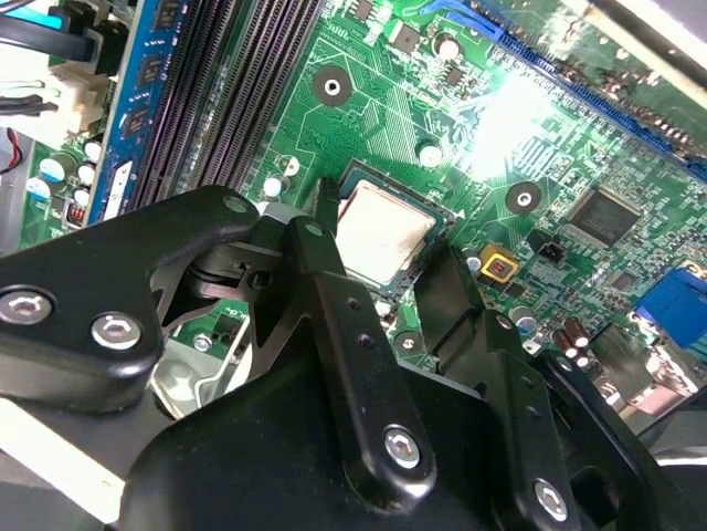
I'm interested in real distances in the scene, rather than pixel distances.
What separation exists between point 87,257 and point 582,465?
0.378 feet

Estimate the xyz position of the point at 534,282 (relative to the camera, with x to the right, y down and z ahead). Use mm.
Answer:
(71, 8, 170)

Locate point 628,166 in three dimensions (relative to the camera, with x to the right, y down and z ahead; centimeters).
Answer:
(9.2, -3.2, 14.5)

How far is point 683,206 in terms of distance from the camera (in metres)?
0.152

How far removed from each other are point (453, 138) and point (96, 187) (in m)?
0.108

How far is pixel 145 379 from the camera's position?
0.065m

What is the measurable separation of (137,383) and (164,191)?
100 mm

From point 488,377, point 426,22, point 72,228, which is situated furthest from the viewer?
point 72,228

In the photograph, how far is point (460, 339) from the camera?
0.417 feet

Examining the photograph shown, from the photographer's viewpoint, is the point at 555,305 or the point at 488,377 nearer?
the point at 488,377

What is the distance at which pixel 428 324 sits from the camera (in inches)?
5.79

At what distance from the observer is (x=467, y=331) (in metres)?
0.125

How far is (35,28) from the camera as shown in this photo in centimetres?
9.7

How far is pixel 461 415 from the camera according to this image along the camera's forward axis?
88 mm

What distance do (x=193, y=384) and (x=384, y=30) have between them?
17.5cm

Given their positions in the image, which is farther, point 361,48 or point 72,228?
point 72,228

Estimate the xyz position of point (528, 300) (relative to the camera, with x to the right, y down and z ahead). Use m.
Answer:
(0.070, 0.015, 0.174)

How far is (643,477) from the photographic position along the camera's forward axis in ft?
0.309

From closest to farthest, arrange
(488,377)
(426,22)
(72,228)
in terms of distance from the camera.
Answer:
(488,377) < (426,22) < (72,228)

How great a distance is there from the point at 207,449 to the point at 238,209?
62 millimetres

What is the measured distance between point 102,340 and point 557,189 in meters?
0.143

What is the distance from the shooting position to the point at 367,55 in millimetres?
131

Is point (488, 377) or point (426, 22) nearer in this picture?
point (488, 377)
